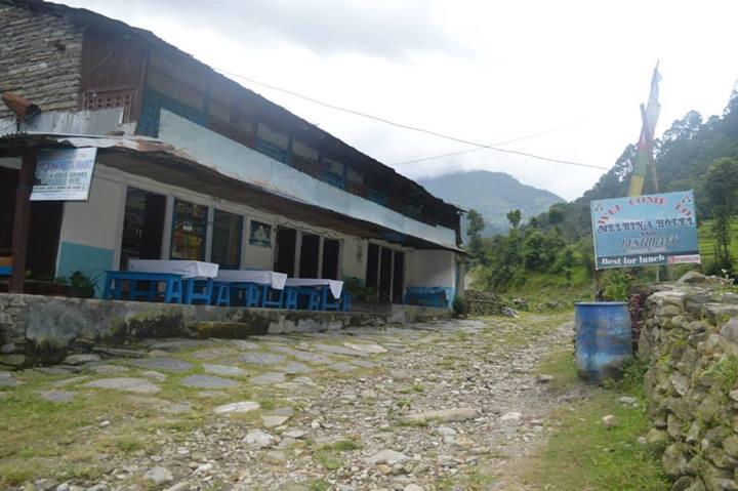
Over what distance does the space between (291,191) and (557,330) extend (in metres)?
8.72

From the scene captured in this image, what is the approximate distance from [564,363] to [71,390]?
6055 mm

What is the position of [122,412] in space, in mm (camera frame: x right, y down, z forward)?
(-2078, 1408, 4371)

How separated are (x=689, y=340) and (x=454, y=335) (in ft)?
30.3

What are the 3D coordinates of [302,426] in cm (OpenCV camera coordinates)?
(-57, 156, 447)

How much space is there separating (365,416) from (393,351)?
4357mm

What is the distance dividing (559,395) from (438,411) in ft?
4.77

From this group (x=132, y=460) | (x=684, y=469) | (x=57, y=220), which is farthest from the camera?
(x=57, y=220)

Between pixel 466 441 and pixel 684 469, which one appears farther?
pixel 466 441

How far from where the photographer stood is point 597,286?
7.99 m

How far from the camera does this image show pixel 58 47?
980 centimetres

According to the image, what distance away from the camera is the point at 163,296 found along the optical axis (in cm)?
963

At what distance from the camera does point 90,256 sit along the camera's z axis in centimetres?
891

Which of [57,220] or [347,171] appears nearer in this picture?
[57,220]

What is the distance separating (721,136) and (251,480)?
55468 millimetres

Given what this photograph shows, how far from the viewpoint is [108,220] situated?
9.25 meters

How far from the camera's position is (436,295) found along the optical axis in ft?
65.0

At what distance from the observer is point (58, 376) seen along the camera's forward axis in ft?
18.1

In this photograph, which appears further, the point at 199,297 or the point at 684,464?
the point at 199,297

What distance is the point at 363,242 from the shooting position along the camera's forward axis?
17.3m

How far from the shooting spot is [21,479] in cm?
313

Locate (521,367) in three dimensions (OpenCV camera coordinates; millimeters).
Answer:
(2293, 1838, 7812)

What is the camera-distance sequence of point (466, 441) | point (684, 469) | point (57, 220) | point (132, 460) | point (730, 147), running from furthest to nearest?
point (730, 147) → point (57, 220) → point (466, 441) → point (132, 460) → point (684, 469)
